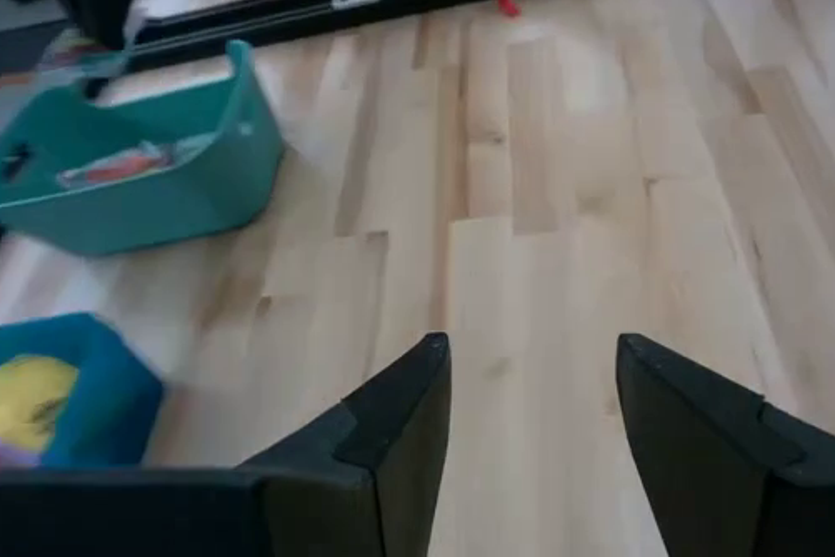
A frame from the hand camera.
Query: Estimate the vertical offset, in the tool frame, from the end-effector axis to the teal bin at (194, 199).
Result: down: 3.0 centimeters
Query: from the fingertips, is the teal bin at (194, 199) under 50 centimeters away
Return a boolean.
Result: true
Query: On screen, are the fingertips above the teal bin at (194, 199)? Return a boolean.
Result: false
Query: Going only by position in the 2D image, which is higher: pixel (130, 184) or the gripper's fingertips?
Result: pixel (130, 184)
